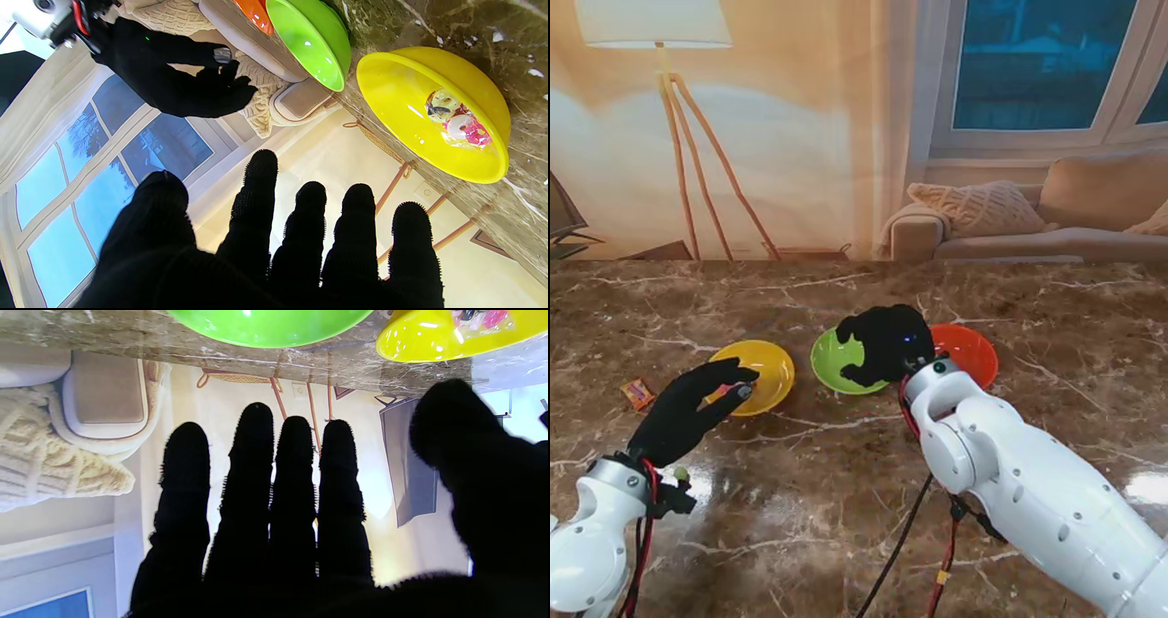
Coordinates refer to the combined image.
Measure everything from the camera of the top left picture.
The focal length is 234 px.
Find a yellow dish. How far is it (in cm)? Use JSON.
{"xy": [398, 107], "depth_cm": 24.8}
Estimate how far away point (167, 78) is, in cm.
23.1
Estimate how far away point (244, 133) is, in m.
0.61
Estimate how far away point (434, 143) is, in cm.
24.0
